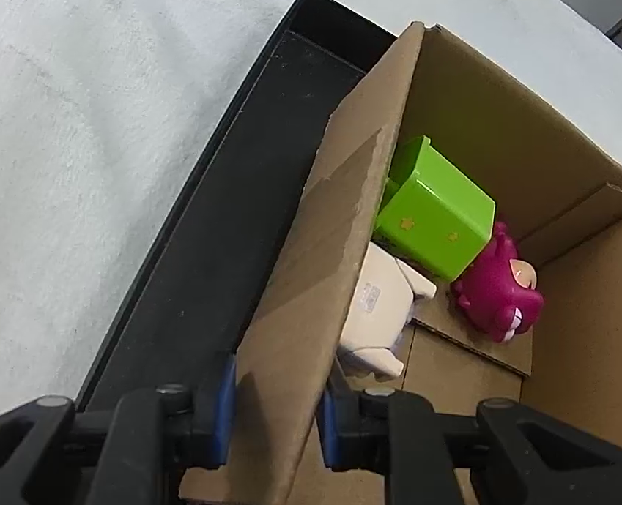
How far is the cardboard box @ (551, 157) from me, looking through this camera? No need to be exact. about 22 centimetres
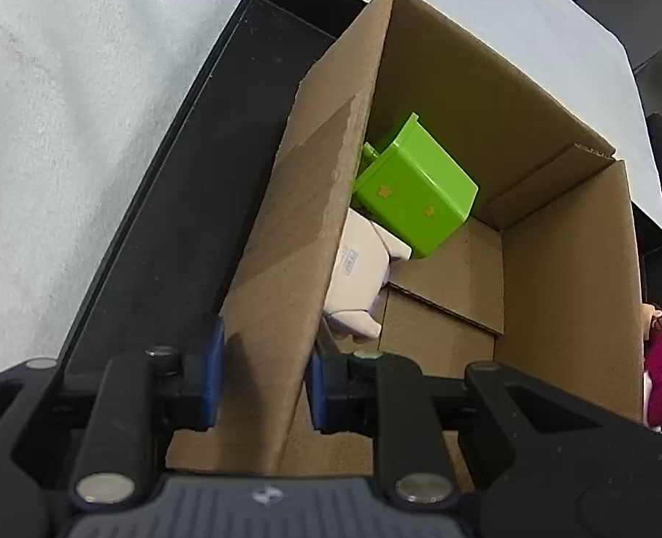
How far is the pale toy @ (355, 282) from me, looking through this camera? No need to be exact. about 19 centimetres
